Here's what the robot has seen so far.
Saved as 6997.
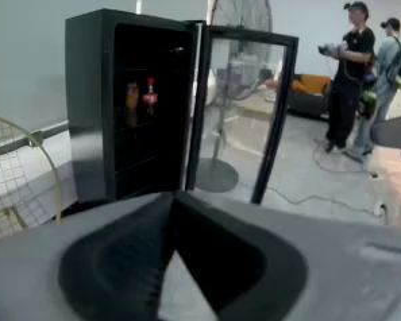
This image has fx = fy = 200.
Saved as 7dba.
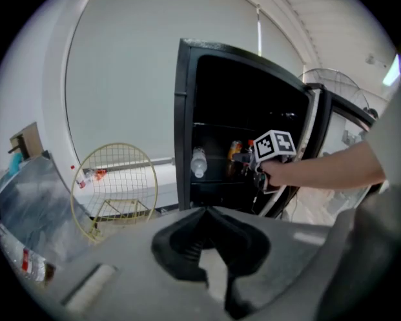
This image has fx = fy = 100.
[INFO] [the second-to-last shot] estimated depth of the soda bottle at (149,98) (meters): 0.711
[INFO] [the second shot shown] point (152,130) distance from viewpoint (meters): 0.634
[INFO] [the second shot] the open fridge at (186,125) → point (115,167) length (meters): 0.813
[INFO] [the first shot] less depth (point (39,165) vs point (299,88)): point (39,165)
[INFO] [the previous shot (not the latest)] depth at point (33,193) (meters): 0.690
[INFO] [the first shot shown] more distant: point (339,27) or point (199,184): point (339,27)
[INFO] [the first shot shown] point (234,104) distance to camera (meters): 0.782
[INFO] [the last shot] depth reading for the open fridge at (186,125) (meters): 0.183
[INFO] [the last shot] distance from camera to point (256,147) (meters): 0.253
